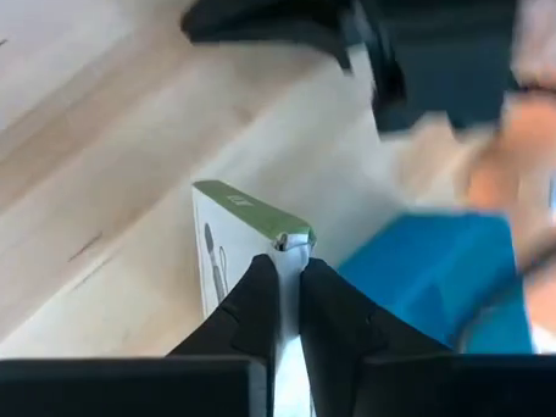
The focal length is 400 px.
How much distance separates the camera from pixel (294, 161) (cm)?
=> 24.5 cm
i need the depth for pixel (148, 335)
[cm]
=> 21.0 cm
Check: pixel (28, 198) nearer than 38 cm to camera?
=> yes
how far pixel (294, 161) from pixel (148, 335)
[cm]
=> 13.1 cm
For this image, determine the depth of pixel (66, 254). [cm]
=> 18.2 cm
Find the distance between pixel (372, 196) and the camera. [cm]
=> 28.6 cm
